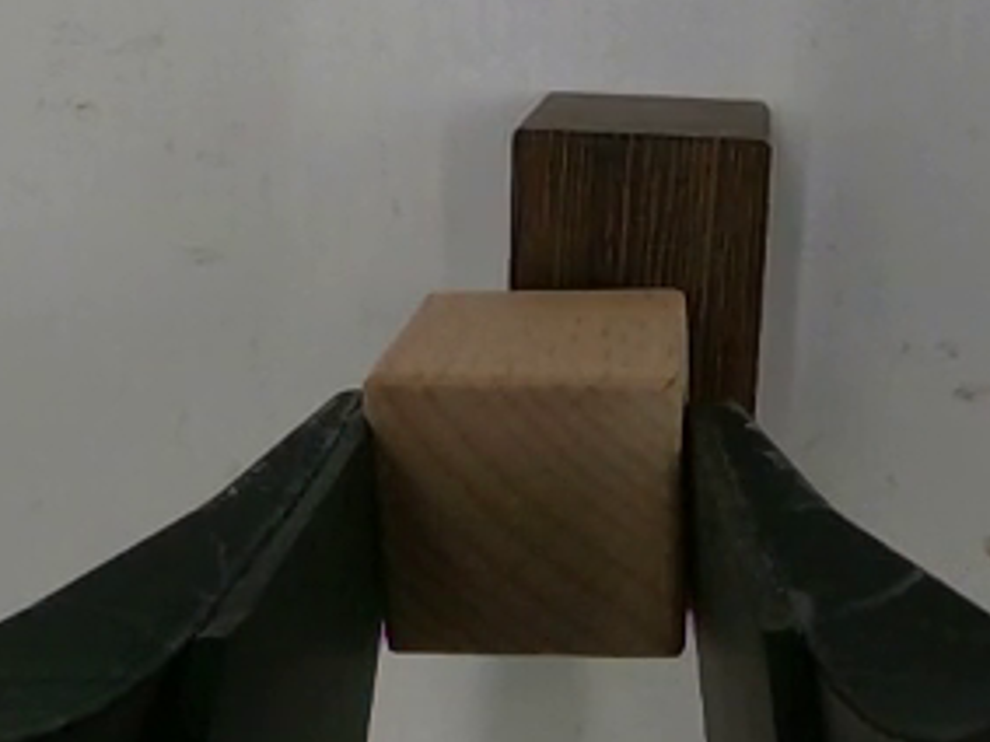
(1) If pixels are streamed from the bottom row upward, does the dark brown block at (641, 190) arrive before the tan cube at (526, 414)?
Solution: No
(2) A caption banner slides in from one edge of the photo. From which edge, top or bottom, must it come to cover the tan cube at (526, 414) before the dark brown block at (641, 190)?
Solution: Bottom
